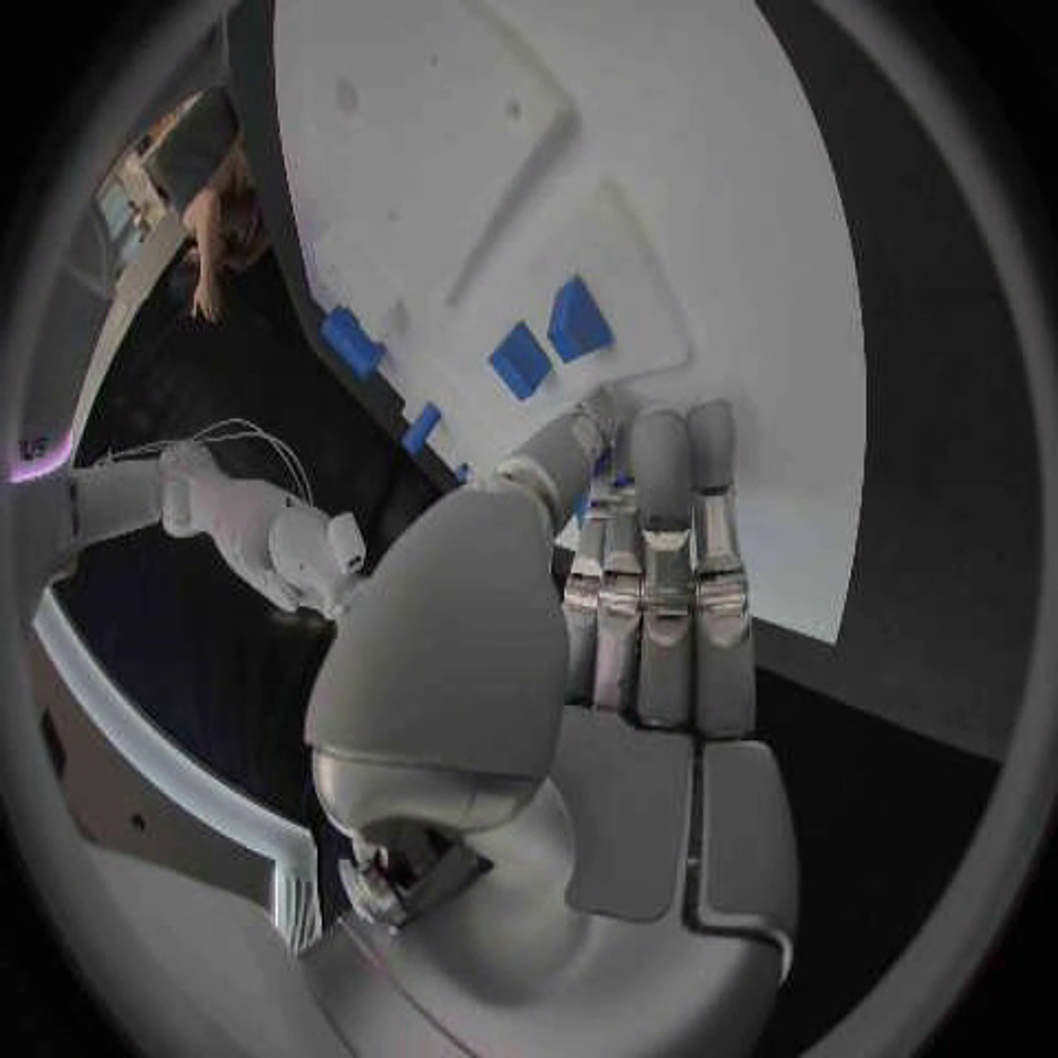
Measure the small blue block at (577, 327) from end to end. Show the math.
True span ≈ 1.8 cm
Opposite edges: (558, 294), (590, 351)
Apparent span = sqrt((590 - 558)^2 + (351 - 294)^2) = 65 px
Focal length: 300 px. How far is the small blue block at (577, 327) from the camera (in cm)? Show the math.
Depth = focal length * true span / apparent span = 300 * 1.8 / 65 = 8.3 cm
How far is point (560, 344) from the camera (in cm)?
8.4
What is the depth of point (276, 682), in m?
0.949
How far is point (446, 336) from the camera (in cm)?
16.1
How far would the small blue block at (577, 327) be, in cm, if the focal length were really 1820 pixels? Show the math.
Depth = focal length * true span / apparent span = 1820 * 1.8 / 65 = 50.4 cm
